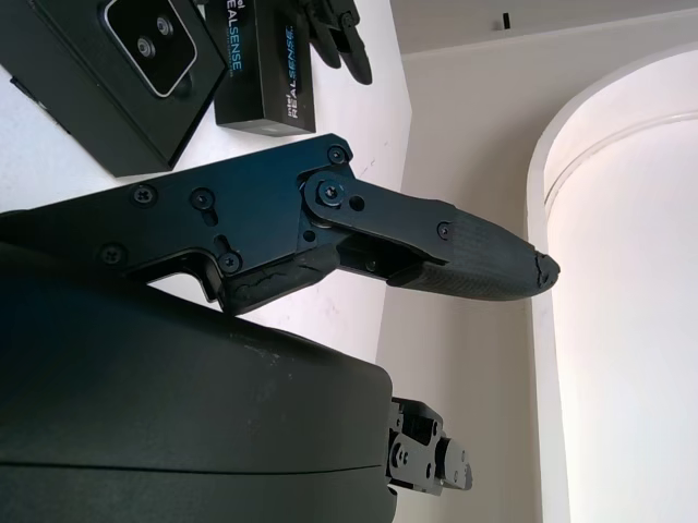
the spot at pixel (572, 299) depth value	67.4 centimetres.
farther from lens, the spot at pixel (598, 429) or the spot at pixel (557, 189)	The spot at pixel (557, 189).
distance camera to the spot at pixel (611, 472)	54.7 centimetres.
depth of the spot at pixel (52, 192)	19.7 centimetres.
the spot at pixel (31, 108) camera range	18.6 centimetres.
viewer distance to the spot at pixel (167, 75)	20.8 centimetres.
the spot at pixel (572, 299) distance from the spot at pixel (557, 189)	22.5 centimetres.
